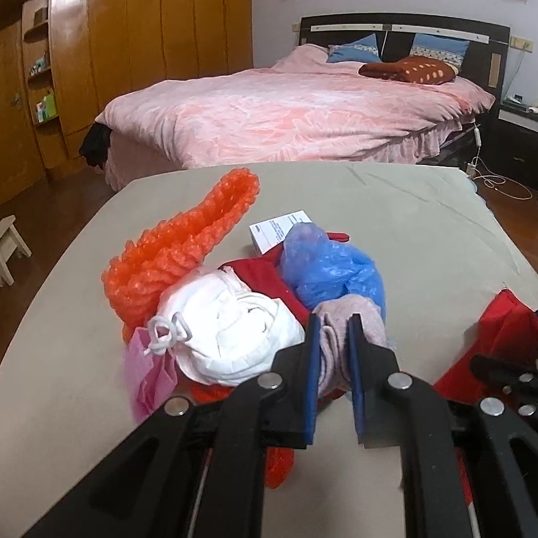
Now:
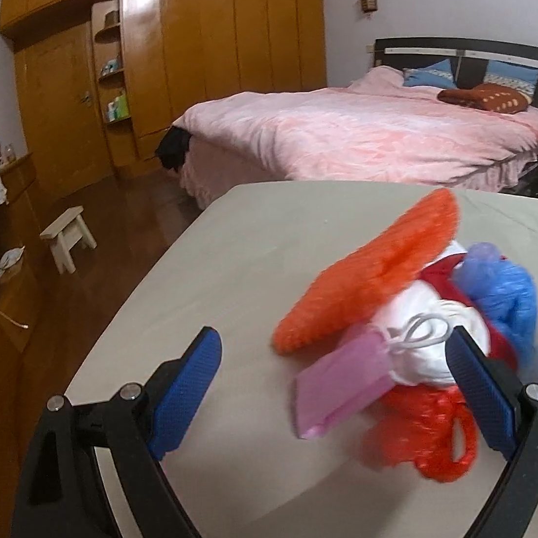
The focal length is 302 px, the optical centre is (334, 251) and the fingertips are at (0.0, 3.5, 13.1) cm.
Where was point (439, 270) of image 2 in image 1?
[269, 256]
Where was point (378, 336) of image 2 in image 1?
[143, 336]
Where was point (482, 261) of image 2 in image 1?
[301, 244]
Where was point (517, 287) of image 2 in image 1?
[342, 272]
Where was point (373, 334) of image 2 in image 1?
[139, 334]
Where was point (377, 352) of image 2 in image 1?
[140, 353]
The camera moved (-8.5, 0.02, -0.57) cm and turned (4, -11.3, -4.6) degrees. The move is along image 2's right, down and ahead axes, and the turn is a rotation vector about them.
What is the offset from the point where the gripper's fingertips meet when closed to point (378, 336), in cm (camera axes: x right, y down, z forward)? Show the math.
In image 1: (143, 336)
Lens distortion: too large to triangulate
Estimated depth ≈ 14.1 cm
Right of the camera = (x - centre x) × depth / focal length = (378 - 334) × 14.1 / 302 = 2.1 cm
Down from the camera = (y - centre y) × depth / focal length = (336 - 251) × 14.1 / 302 = 4.0 cm
From the fingertips = (right, down, depth) - fingertips = (2.1, 4.0, 14.1) - (0.0, 3.5, 13.1) = (2.1, 0.5, 1.0) cm
Is that point where the fingertips would close? maybe
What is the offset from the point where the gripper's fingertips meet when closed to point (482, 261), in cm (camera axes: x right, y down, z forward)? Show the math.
In image 1: (301, 244)
Lens distortion: too large to triangulate
Estimated depth ≈ 18.6 cm
Right of the camera ≈ 10.0 cm
Down from the camera ≈ 0.7 cm
From the fingertips = (right, down, depth) - fingertips = (10.0, 0.7, 18.6) - (0.0, 3.5, 13.1) = (10.0, -2.8, 5.5) cm
Is that point where the fingertips would close? no
